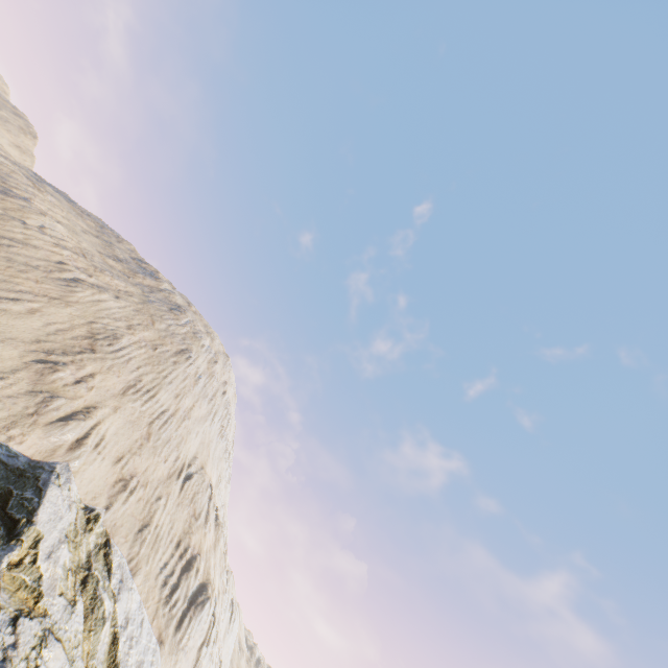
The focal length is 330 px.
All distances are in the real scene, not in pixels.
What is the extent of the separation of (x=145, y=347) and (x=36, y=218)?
20787 mm

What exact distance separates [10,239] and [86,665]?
42240 millimetres

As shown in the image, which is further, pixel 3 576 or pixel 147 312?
pixel 147 312

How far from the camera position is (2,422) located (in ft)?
81.1

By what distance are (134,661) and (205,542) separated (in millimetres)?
35945

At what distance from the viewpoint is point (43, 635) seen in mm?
10562

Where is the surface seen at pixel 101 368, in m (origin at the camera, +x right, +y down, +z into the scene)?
(-26.97, 4.06, 38.78)

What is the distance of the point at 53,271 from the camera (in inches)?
1569

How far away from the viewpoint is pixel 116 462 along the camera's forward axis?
3534cm

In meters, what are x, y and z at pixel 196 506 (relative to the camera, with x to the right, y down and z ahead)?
(-19.47, 24.50, 47.38)

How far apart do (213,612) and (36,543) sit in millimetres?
37411

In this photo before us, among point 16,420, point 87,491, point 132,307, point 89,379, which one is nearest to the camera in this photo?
point 16,420

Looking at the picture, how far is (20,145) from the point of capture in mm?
75688

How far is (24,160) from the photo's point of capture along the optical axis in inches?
2953

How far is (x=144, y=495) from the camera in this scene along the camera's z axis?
123 ft

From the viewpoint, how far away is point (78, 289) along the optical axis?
137ft

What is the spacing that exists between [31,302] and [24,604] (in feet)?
110

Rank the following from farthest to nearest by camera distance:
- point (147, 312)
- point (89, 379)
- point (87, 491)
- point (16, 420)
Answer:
point (147, 312) → point (89, 379) → point (87, 491) → point (16, 420)

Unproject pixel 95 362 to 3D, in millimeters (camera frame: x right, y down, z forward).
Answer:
(-27246, 3279, 38156)

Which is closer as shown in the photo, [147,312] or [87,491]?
[87,491]

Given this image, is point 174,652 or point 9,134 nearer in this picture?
point 174,652

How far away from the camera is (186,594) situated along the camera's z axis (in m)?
35.7

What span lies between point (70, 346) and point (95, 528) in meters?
28.7
